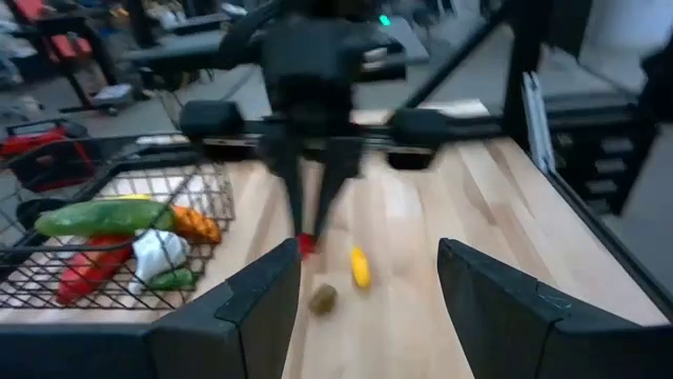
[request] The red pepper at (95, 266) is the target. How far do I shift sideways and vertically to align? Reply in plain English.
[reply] Roughly 11.7 in to the left and 6.4 in down.
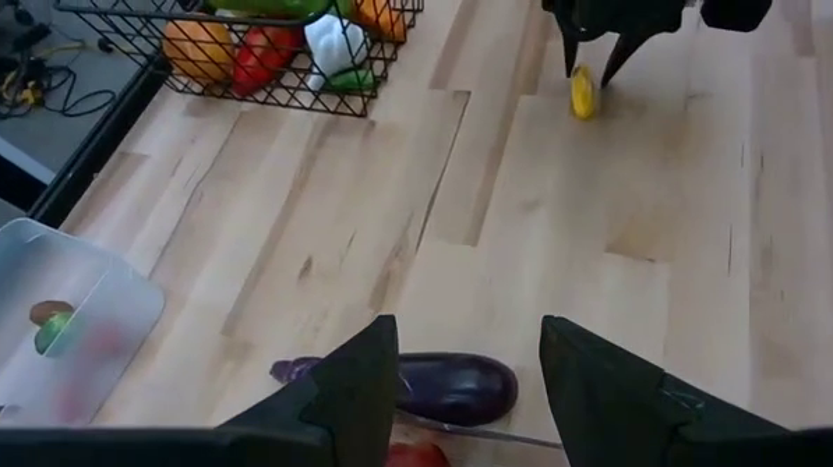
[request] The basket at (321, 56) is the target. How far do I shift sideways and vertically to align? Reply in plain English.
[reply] Roughly 4.4 in to the left and 3.4 in up.
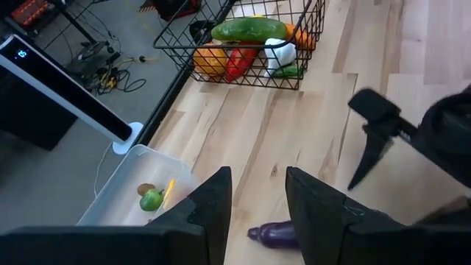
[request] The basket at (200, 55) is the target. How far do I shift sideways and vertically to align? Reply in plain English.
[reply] Roughly 3.4 in to the left and 1.6 in up.
